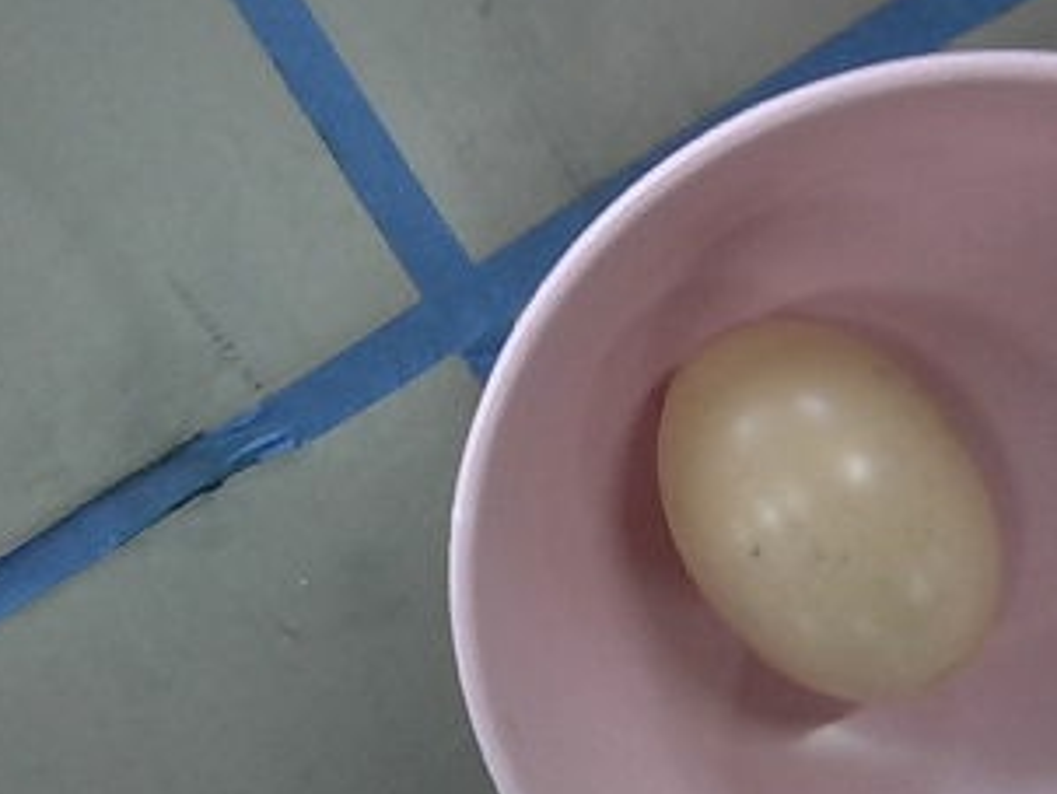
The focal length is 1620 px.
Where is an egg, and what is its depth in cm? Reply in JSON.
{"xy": [827, 512], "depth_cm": 22.6}
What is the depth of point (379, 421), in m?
0.27
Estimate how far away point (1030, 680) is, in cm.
25.0
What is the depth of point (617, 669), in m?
0.24
